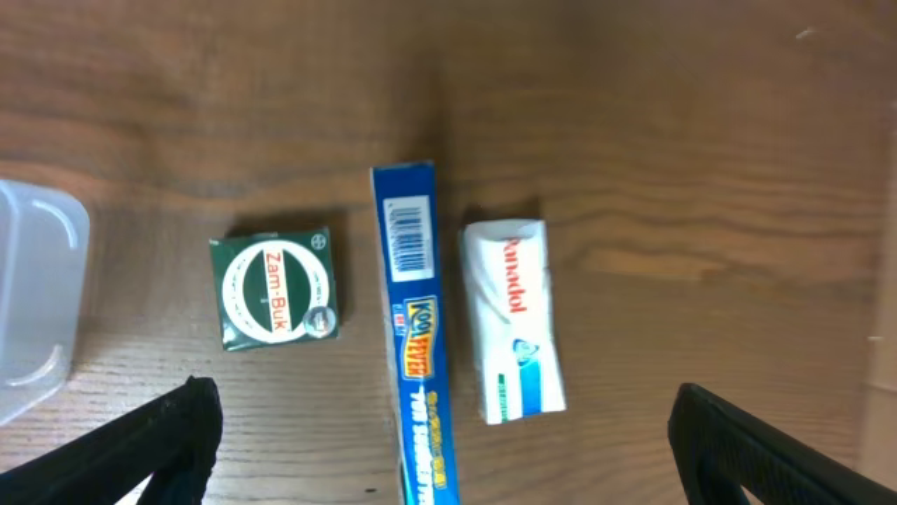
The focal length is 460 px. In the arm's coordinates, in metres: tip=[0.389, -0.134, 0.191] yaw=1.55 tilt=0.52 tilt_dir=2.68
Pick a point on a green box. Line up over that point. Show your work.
Green box: at (275, 286)
Spot straight below the gripper: (389, 342)
Error right in the picture ≈ -0.054 m
Error up in the picture ≈ 0.019 m
Picture right, in the arm's axes = (cos(yaw), sin(yaw)) = (cos(1.55), sin(1.55)) = (0.021, 1.000)
Picture up, in the arm's axes = (-sin(yaw), cos(yaw)) = (-1.000, 0.021)
Move = error right × picture right + error up × picture up = -0.054 × (0.021, 1.000) + 0.019 × (-1.000, 0.021) = (-0.020, -0.054) m
Target = tip + move = (0.389, -0.134) + (-0.020, -0.054) = (0.369, -0.188) m
Length of the move = √((-0.020)² + (-0.054)²) = 0.058 m
Already lined up (within 0.02 m)? 0.058 ≥ 0.02, so no
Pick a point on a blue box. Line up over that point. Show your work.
Blue box: at (402, 183)
Spot straight below the gripper: (389, 342)
Error right in the picture ≈ 0.005 m
Error up in the picture ≈ 0.066 m
Picture right, in the arm's axes = (cos(yaw), sin(yaw)) = (cos(1.55), sin(1.55)) = (0.021, 1.000)
Picture up, in the arm's axes = (-sin(yaw), cos(yaw)) = (-1.000, 0.021)
Move = error right × picture right + error up × picture up = 0.005 × (0.021, 1.000) + 0.066 × (-1.000, 0.021) = (-0.066, 0.006) m
Target = tip + move = (0.389, -0.134) + (-0.066, 0.006) = (0.323, -0.128) m
Length of the move = √((-0.066)² + 0.006²) = 0.066 m
Already lined up (within 0.02 m)? 0.066 ≥ 0.02, so no
